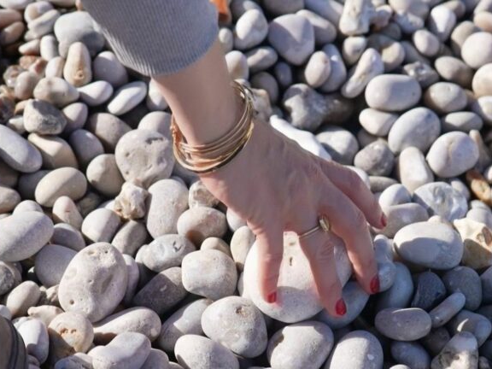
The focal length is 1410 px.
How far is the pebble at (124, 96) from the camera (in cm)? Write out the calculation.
Endpoints: (108, 112), (145, 83)
Physical size ≈ 4.0 cm
Size in the image = √((145 - 108)² + (112 - 83)²) = 47 px
Distance = focal length · physical size / size in the image = 1410 · 4.0 / 47 = 120.0 cm
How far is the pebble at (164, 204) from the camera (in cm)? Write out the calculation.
Endpoints: (167, 178), (167, 234)
Physical size ≈ 4.3 cm
Size in the image = 234 - 178 = 56 px
Distance = focal length · physical size / size in the image = 1410 · 4.3 / 56 = 108.3 cm
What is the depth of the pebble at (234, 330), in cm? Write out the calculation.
Endpoints: (201, 326), (266, 326)
Physical size ≈ 4.5 cm
Size in the image = 266 - 201 = 65 px
Distance = focal length · physical size / size in the image = 1410 · 4.5 / 65 = 97.6 cm
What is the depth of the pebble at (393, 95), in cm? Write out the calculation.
Endpoints: (364, 93), (421, 93)
Physical size ≈ 5.0 cm
Size in the image = 421 - 364 = 57 px
Distance = focal length · physical size / size in the image = 1410 · 5.0 / 57 = 123.7 cm
